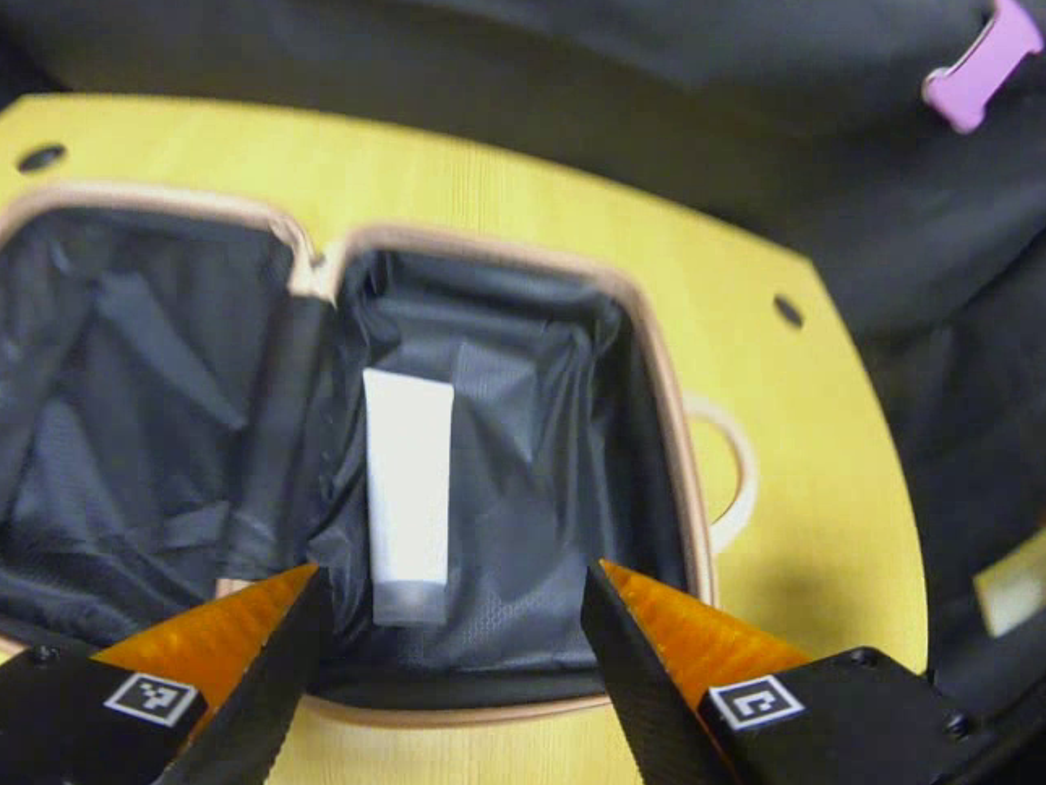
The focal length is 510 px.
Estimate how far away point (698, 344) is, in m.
0.438
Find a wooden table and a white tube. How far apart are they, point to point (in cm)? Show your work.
Wooden table: pixel (492, 180), depth ~ 47.7 cm
White tube: pixel (407, 471), depth ~ 27.2 cm
Gap across the image ~ 27.7 cm
Depth gap = 47.7 - 27.2 = 20.5 cm
Straight-line distance = sqrt(gap across the image**2 + depth gap**2) = sqrt(27.7**2 + 20.5**2) = 34.5 cm
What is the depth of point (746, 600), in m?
0.301
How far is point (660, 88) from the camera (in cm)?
41.1
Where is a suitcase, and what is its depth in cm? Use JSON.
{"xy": [86, 424], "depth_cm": 19.8}
